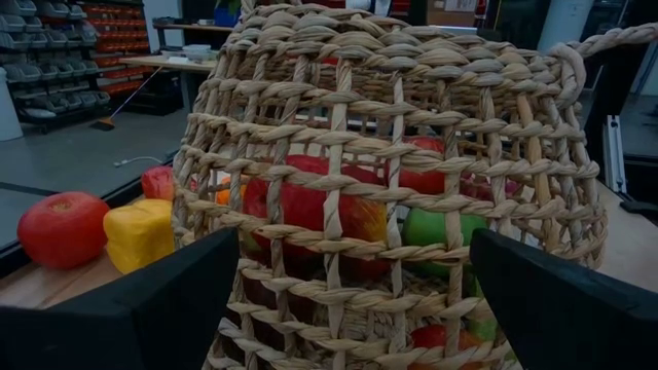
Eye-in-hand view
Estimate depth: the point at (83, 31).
3.683 meters.
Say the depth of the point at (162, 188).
0.406 meters.
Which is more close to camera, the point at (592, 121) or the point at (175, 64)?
The point at (592, 121).
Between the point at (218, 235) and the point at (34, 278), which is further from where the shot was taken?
The point at (34, 278).
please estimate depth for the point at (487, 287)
0.098 meters.
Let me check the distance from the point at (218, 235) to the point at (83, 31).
4.848 meters.
